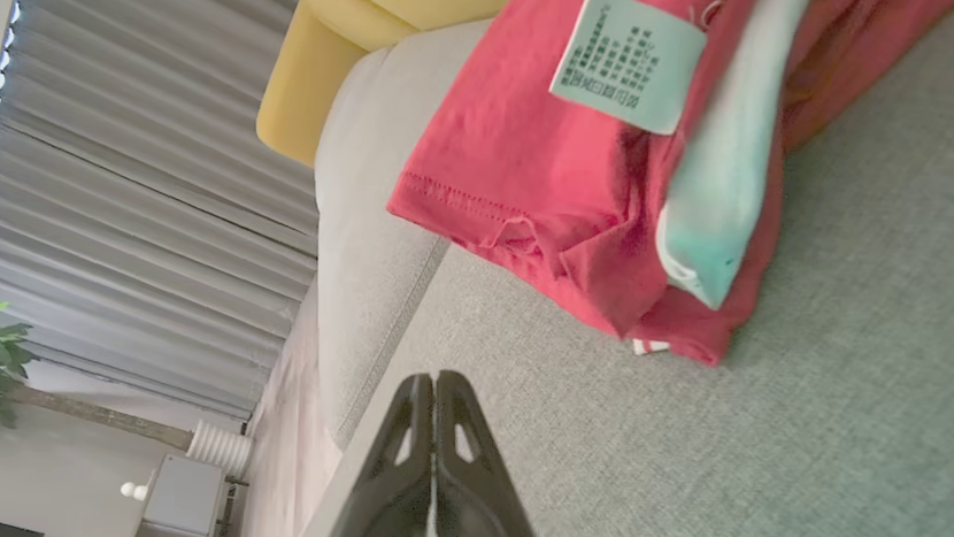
### Based on the photo, is the tag at (624, 74) too wide to grip with fingers that open to 20 millimetres? (Y/N)
Y

### Picture-wise, is the tag at (624, 74) up or down from the garment at (532, 181)?
up

### hey, quick one: which side does the tag at (624, 74) need to scoot toward to be centred horizontally in the picture?
left

